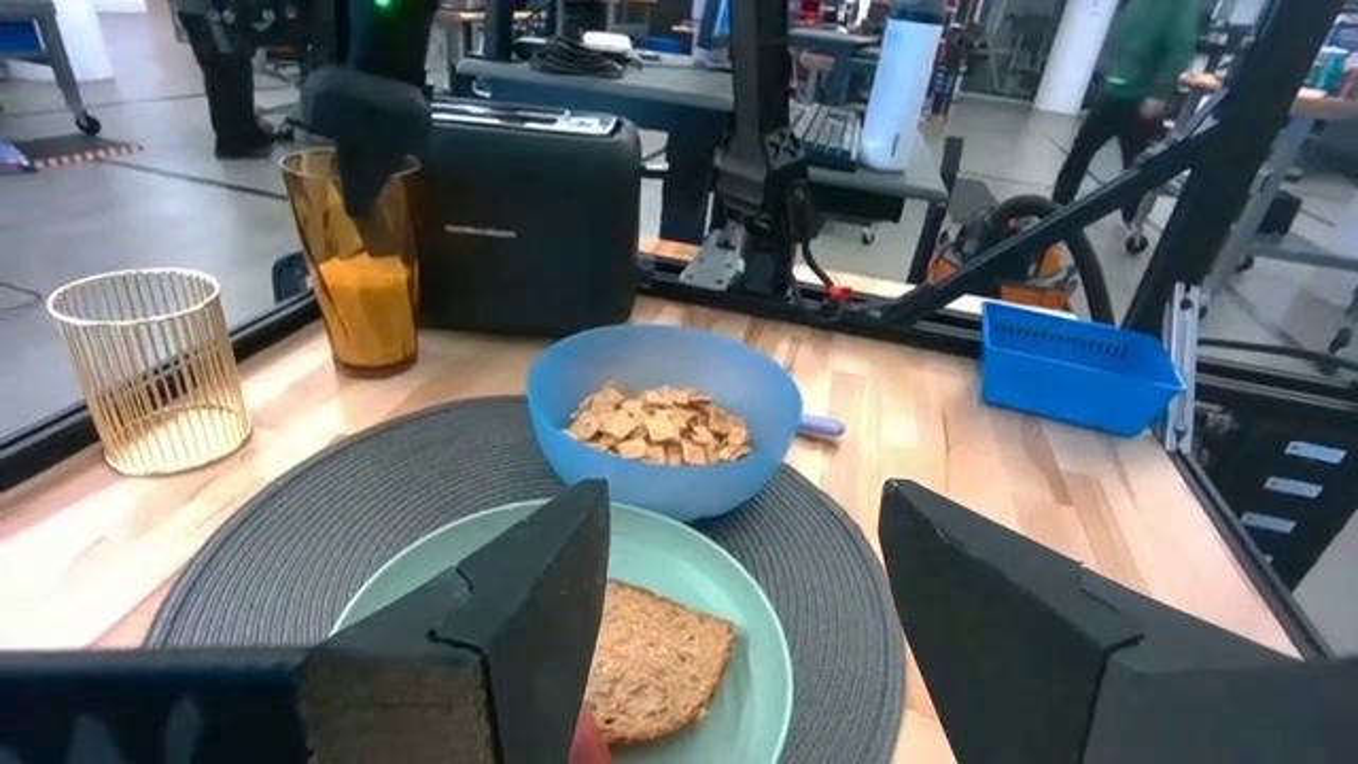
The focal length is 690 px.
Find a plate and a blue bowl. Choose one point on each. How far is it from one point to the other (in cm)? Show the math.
Plate: pixel (667, 559), depth ≈ 36.7 cm
Blue bowl: pixel (643, 357), depth ≈ 50.9 cm
Gap across the image ≈ 11.6 cm
Depth gap = 50.9 - 36.7 = 14.2 cm
Straight-line distance = √(gap across the image² + depth gap²) = √(11.6² + 14.2²) = 18.3 cm
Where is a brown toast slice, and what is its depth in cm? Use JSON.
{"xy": [663, 654], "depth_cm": 31.0}
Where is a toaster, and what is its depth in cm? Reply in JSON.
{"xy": [531, 170], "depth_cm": 53.8}
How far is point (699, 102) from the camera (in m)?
1.093
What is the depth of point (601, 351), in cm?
49.2
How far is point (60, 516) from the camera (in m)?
0.374
